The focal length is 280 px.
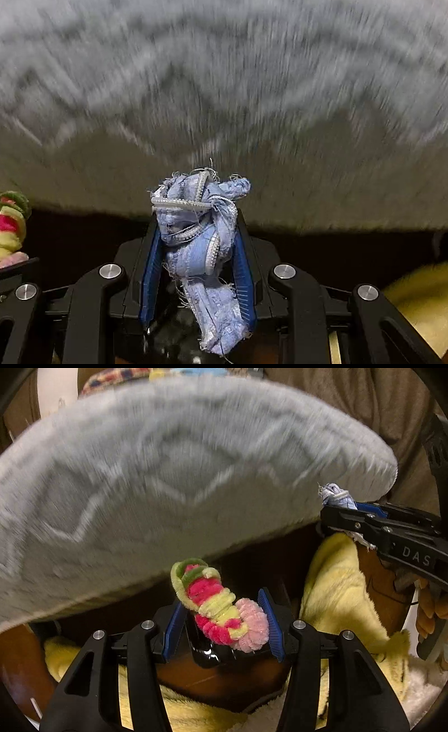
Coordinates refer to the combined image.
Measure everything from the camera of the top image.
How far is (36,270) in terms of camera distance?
13.5cm

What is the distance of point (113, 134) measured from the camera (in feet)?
0.52

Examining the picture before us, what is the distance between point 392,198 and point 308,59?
0.13 m

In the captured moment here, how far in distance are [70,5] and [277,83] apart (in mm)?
145

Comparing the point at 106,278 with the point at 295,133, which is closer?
the point at 106,278

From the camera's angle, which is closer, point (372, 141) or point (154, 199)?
point (154, 199)

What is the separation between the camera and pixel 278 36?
126 millimetres

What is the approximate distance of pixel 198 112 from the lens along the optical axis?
14.3 centimetres

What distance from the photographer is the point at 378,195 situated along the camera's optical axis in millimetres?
183

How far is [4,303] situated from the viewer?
0.178 feet

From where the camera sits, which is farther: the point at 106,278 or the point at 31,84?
the point at 31,84

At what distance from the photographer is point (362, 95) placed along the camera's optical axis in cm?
12.8

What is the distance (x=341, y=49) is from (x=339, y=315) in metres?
0.12

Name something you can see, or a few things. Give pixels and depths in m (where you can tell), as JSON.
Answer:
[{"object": "crumpled light blue cloth scrap", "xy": [201, 252], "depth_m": 0.103}, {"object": "glossy black container", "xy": [181, 352]}, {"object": "grey blanket-covered bed", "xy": [218, 55], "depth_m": 0.130}]

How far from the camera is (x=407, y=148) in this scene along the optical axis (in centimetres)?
13.9

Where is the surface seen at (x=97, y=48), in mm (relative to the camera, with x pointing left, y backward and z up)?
(72, -135, 75)

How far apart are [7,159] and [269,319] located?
9.49 inches

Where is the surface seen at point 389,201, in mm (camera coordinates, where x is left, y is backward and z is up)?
(-126, -187, -18)
